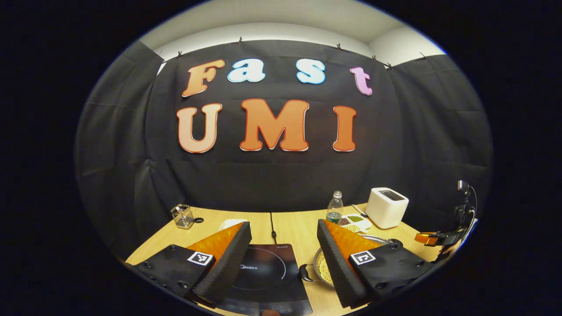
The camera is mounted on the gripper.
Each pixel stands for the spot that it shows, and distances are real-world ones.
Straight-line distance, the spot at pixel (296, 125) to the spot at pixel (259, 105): 23 cm.
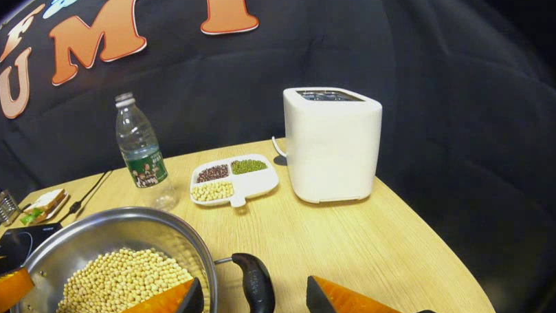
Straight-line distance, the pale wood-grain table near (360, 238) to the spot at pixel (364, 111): 17 cm.
